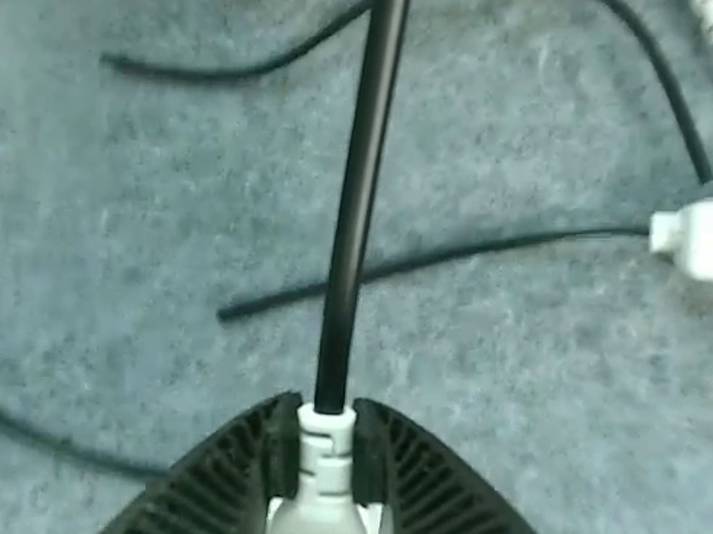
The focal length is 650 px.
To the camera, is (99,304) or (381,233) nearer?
(381,233)

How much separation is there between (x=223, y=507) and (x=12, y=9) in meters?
0.209

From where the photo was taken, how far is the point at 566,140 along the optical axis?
186 millimetres

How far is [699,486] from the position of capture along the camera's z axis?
17.8 cm

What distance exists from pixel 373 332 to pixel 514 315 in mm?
43

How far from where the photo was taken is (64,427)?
227 mm

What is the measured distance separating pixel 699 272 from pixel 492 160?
0.064 metres

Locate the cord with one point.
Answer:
[363,191]

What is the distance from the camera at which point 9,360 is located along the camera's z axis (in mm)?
232

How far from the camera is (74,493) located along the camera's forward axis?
0.744 feet

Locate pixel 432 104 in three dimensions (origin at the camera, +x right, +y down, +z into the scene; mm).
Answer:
(23, -48, 195)

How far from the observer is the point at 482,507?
0.093m

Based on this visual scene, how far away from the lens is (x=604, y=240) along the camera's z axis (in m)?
0.183

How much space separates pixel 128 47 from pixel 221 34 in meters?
0.033

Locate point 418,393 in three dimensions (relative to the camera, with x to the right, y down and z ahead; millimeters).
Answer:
(19, 38, 197)

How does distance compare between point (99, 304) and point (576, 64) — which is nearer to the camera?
point (576, 64)

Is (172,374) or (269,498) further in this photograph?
(172,374)

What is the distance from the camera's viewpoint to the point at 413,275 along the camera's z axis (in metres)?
0.197
